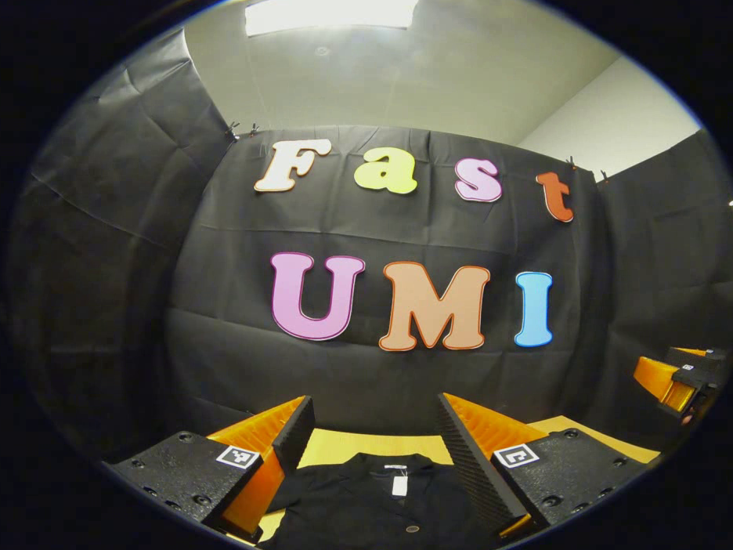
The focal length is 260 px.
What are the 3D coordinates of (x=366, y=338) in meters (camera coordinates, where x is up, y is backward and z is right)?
(-0.217, -0.730, 0.000)

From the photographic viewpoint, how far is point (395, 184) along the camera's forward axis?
86.6 cm

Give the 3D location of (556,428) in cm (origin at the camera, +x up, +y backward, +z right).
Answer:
(-60.6, -49.9, 65.2)

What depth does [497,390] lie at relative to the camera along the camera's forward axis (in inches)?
25.16

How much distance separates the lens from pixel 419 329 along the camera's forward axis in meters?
0.721

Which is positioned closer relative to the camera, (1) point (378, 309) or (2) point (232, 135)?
(1) point (378, 309)

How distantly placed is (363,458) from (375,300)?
0.526 meters

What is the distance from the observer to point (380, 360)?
0.708 metres

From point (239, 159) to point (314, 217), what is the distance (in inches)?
23.25

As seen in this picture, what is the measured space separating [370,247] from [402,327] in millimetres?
306

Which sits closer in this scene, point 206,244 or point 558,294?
point 558,294

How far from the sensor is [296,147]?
0.949 metres

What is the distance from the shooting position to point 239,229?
0.855m

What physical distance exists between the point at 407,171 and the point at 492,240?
438 mm

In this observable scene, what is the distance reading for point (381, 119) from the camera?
2063 millimetres

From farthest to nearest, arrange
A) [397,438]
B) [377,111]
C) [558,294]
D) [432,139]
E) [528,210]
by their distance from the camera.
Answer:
[377,111] > [432,139] > [528,210] > [558,294] > [397,438]

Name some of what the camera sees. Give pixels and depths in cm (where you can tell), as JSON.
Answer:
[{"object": "black garment", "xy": [377, 501]}, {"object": "yellow table", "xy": [361, 446], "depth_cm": 56.6}]

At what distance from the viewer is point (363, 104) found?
1.866 metres
